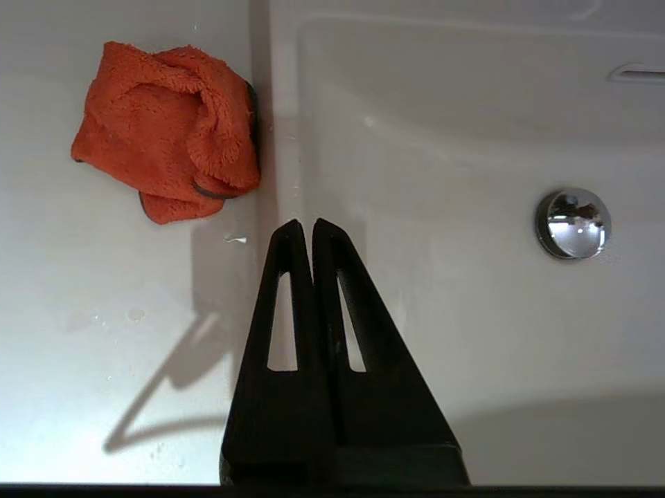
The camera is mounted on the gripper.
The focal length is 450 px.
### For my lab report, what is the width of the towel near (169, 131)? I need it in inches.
Best guess: 4.5 in.

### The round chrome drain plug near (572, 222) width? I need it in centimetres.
Probably around 7.2 cm.

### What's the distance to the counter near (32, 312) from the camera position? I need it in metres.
I'd say 0.286 m.

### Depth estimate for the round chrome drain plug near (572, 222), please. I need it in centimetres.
40.4 cm from the camera.

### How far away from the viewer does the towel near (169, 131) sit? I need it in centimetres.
Roughly 27.8 cm from the viewpoint.

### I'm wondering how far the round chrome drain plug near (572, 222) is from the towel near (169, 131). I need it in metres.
Somewhere around 0.365 m.

